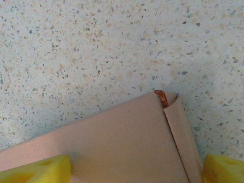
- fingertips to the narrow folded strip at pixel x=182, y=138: 2.9cm.
